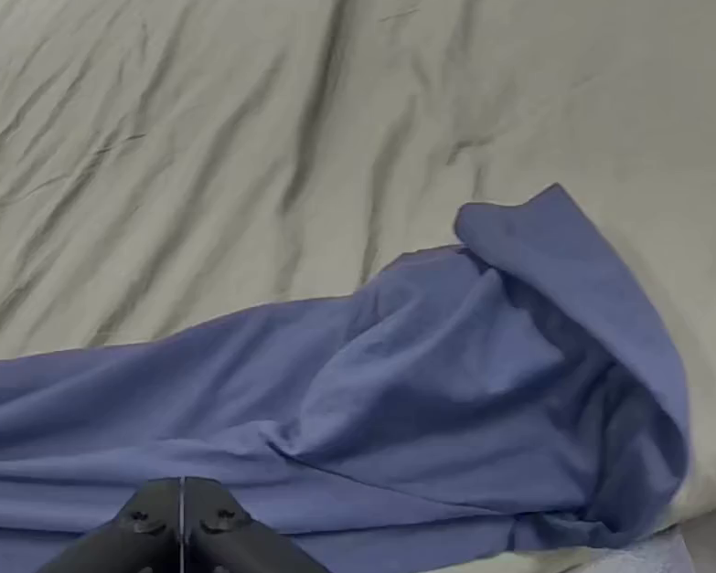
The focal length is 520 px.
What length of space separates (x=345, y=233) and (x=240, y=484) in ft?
0.511

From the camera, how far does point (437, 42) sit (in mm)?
369

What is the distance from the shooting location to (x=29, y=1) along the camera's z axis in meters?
0.643

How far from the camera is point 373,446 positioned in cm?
22.0

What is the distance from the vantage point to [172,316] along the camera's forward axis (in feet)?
0.990

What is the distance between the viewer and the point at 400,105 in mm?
346

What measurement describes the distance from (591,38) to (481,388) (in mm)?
282

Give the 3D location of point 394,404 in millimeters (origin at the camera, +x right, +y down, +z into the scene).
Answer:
(16, 48, 214)

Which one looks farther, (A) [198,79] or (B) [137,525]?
(A) [198,79]

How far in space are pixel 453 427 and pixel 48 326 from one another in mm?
276

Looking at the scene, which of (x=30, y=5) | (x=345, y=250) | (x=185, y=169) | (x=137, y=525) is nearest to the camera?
(x=137, y=525)

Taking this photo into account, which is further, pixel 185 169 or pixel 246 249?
pixel 185 169

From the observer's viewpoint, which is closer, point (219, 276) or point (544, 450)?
point (544, 450)

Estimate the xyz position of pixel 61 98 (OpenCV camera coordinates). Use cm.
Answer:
(-29.6, -20.1, 45.3)

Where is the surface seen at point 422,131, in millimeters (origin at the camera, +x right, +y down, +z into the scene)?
(46, -98, 332)

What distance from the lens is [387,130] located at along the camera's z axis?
338 mm

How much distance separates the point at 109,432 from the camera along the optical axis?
0.229 m

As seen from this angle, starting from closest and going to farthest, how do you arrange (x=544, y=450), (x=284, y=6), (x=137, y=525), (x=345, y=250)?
(x=137, y=525) < (x=544, y=450) < (x=345, y=250) < (x=284, y=6)

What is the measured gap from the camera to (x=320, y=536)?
0.680ft

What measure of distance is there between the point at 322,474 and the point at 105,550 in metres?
0.153

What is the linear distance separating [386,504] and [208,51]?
0.396 metres

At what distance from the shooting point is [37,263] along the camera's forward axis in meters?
0.348

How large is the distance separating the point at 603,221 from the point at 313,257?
17.0cm
